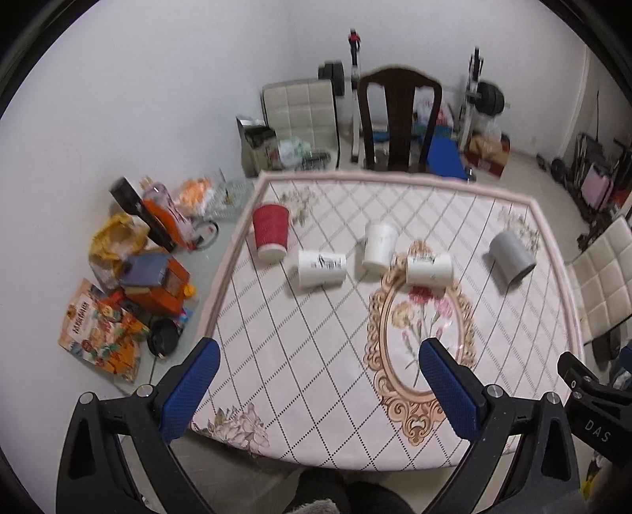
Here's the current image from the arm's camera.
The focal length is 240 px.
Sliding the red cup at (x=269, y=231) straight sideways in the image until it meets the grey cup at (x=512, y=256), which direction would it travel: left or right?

right

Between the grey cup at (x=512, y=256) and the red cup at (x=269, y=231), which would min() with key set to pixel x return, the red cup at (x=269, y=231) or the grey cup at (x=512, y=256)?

the red cup

